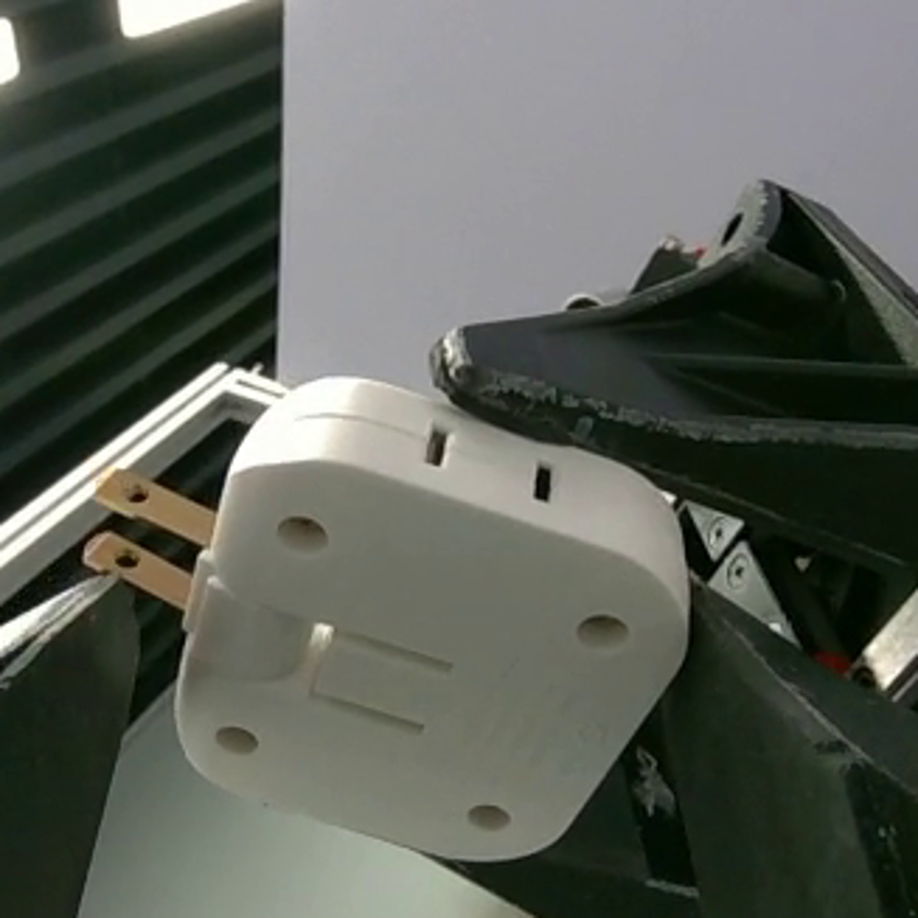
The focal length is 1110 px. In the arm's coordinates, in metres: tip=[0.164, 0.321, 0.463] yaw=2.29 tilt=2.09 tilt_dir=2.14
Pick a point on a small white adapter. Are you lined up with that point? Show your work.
Small white adapter: at (439, 607)
Spot straight below the gripper: (618, 699)
Error right in the image: about -0.011 m
Error up in the image: about -0.018 m (measured parallel to the ground, though from here the point appears above the landing spot)
Image right, in the arm's axes = (cos(yaw), sin(yaw)) = (cos(2.29), sin(2.29)) = (-0.659, 0.752)
Image up, in the arm's axes = (-sin(yaw), cos(yaw)) = (-0.752, -0.659)
Move = error right * image right + error up * image up = -0.011 * (-0.659, 0.752) + (-0.018) * (-0.752, -0.659) = (0.021, 0.004) m
Target = tip + move = (0.164, 0.321) + (0.021, 0.004) = (0.185, 0.325) m
Distance to move = sqrt(0.021^2 + 0.004^2) = 0.021 m
Lined up (within 0.02 m)? 0.021 >= 0.02, so no
